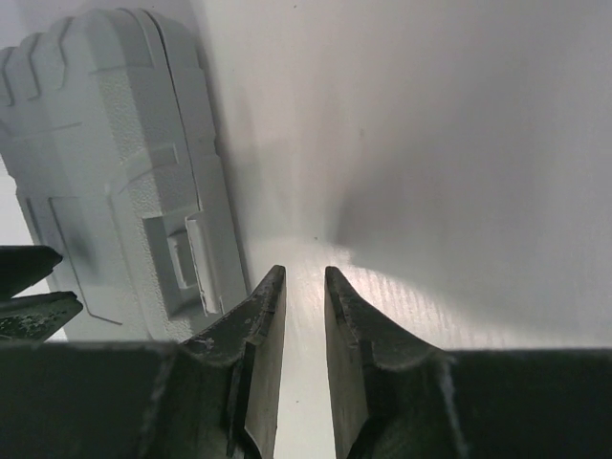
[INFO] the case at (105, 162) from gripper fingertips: 8.9 centimetres
